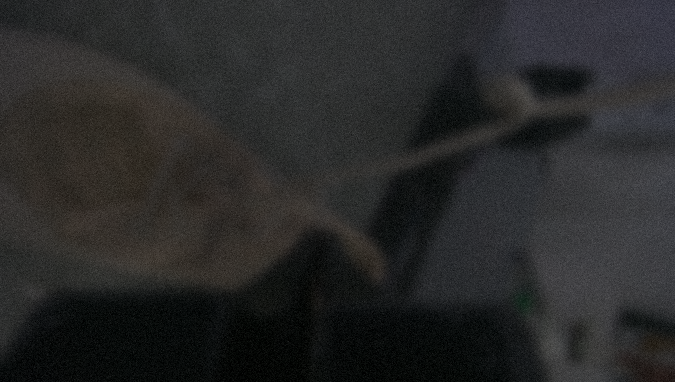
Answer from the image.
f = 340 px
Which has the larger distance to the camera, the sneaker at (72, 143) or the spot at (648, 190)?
The spot at (648, 190).
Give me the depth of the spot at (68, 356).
3.1 cm.
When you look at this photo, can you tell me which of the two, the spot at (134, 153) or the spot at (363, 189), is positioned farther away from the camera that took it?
The spot at (363, 189).
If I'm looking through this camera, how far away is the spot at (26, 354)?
3.1 cm.
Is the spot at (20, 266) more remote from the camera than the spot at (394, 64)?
No.
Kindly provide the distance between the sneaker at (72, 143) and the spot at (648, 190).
143.5 cm.
